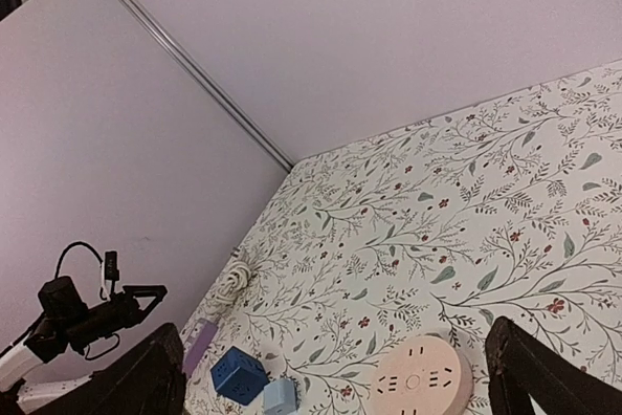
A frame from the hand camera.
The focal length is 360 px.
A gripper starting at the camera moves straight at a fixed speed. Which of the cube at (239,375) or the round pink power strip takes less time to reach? the round pink power strip
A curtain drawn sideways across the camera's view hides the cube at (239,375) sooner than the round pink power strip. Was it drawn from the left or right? left
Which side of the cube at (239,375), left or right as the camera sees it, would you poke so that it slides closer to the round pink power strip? left
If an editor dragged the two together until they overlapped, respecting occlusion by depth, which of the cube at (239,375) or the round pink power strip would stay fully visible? the round pink power strip
